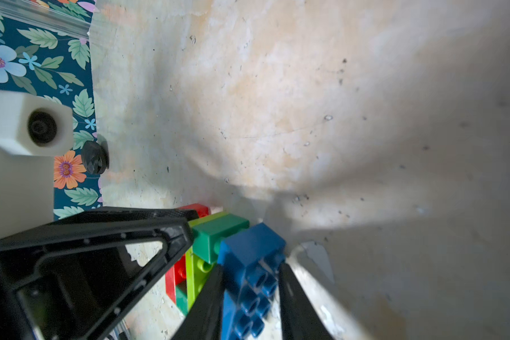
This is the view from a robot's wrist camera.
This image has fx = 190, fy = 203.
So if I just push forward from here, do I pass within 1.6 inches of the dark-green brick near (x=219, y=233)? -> Yes
